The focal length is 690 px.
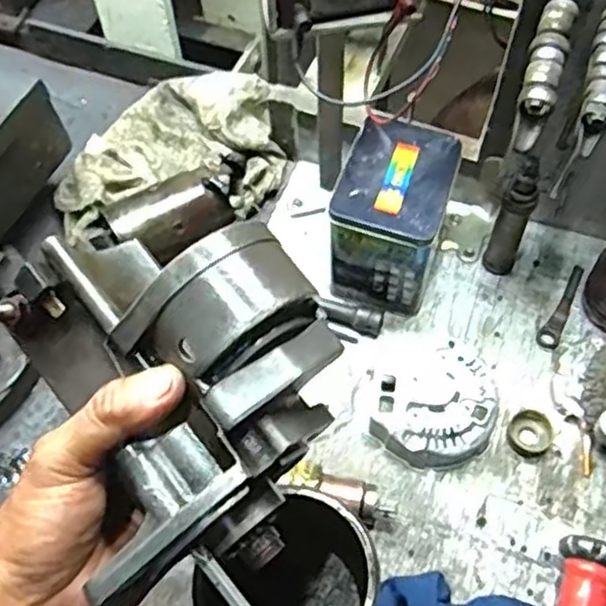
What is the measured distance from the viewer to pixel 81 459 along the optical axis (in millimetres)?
303

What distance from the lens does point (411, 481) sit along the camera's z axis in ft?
1.88

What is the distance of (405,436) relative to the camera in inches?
22.10

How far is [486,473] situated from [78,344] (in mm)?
378

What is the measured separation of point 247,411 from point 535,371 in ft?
1.32

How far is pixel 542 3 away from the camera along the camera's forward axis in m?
0.50

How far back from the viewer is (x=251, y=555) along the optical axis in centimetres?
32.2

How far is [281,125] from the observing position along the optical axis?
75.3cm

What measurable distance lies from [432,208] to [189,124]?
1.170ft

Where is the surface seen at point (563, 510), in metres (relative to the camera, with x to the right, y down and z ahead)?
(0.218, 0.174, 0.555)

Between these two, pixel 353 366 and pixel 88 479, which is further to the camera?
pixel 353 366

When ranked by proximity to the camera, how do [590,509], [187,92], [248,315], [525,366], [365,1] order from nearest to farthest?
[248,315]
[365,1]
[590,509]
[525,366]
[187,92]

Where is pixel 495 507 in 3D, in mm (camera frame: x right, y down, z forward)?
(161, 171, 560)

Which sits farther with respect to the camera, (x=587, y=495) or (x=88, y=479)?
(x=587, y=495)

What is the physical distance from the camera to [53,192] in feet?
2.47

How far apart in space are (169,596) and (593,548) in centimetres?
32.1

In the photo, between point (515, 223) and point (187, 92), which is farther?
point (187, 92)

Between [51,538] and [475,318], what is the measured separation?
0.45 metres

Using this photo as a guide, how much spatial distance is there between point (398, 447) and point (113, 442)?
0.31 m

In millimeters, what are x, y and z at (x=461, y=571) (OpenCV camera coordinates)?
(126, 213, 534)

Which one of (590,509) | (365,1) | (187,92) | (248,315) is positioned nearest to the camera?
(248,315)

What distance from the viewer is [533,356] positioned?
2.066 feet

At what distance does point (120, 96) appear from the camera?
86.5cm
